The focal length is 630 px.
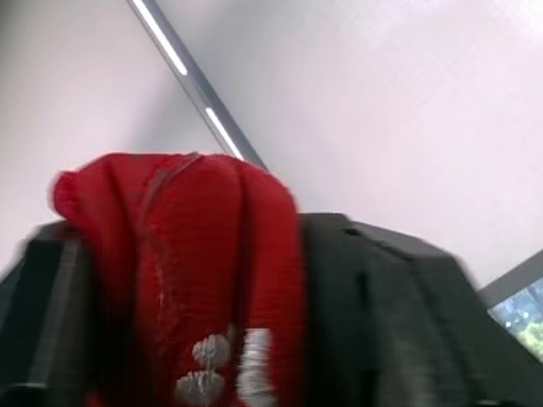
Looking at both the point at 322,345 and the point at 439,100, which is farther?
the point at 439,100

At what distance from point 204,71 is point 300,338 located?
114.1 cm

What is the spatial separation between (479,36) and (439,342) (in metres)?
0.86

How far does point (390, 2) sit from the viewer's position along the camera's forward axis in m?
0.93

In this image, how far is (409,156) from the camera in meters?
0.96

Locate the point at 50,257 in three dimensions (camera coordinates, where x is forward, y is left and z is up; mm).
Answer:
(83, 31, -7)

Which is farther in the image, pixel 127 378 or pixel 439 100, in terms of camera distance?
pixel 439 100

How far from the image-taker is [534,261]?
897 millimetres

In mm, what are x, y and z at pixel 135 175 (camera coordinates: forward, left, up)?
(95, 21, 4)

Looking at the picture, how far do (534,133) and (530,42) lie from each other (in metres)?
0.11

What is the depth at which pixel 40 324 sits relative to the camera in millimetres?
72

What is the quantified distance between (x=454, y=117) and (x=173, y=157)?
864 mm

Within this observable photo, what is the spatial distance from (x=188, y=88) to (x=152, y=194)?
1144mm

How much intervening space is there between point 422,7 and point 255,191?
0.88 meters

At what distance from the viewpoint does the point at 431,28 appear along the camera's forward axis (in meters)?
0.90

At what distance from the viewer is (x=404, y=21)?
36.37 inches

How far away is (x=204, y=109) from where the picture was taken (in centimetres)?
117.3

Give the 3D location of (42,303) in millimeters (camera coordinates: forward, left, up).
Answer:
(75, 29, -13)

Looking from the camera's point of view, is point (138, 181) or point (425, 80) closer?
point (138, 181)

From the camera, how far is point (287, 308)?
3.38 inches

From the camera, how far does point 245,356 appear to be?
84 mm
